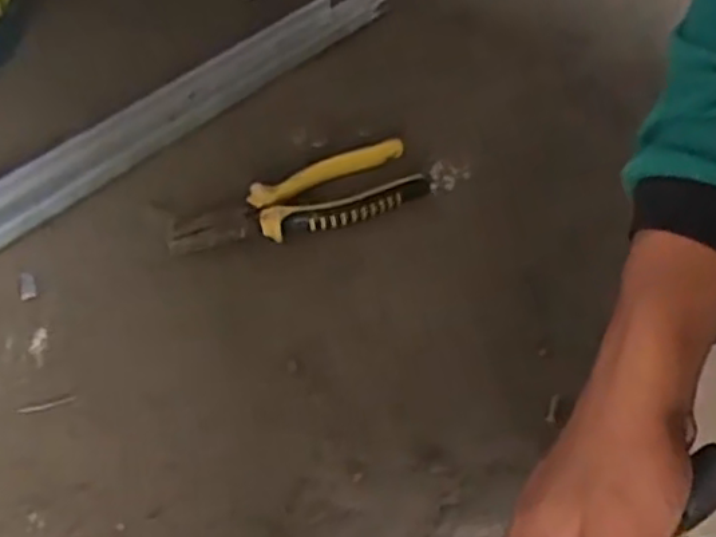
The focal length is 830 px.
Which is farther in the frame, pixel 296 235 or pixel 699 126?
pixel 296 235

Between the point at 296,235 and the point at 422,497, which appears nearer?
the point at 422,497

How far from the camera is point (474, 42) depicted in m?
0.797

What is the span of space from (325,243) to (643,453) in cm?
35.7

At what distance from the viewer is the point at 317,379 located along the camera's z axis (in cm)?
56.3

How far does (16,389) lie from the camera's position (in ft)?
1.827

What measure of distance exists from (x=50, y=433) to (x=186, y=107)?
1.001ft

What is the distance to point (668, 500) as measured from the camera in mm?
309

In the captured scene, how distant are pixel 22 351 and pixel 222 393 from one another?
143 millimetres

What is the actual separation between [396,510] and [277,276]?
200mm

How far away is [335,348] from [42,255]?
23.0 cm

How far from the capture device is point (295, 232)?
2.064 feet

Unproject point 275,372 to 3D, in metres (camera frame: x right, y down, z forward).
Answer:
(-0.056, 0.071, 0.567)

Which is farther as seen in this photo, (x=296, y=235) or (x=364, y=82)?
(x=364, y=82)

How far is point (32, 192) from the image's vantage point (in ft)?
2.105

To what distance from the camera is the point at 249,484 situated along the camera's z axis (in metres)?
0.512

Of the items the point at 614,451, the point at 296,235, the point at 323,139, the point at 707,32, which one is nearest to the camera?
the point at 614,451

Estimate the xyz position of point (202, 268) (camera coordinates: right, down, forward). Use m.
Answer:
(-0.114, 0.000, 0.614)

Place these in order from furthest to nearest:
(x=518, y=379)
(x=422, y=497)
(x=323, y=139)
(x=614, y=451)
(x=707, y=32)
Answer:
1. (x=323, y=139)
2. (x=518, y=379)
3. (x=422, y=497)
4. (x=707, y=32)
5. (x=614, y=451)

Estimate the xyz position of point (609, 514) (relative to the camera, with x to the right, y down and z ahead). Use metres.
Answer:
(0.093, 0.091, 0.306)

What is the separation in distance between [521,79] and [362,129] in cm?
15.5

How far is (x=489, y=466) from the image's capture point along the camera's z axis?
51.0cm

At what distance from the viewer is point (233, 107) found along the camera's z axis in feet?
2.369
